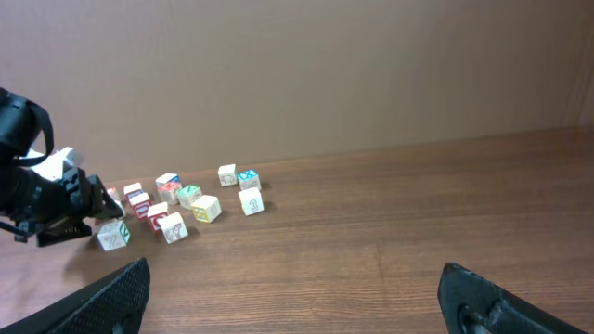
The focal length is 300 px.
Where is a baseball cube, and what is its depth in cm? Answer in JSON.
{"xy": [207, 205], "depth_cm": 46.2}
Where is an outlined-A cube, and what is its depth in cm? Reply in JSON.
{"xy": [188, 194], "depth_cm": 50.3}
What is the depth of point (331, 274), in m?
0.340
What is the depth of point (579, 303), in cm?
26.9
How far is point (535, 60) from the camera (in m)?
0.548
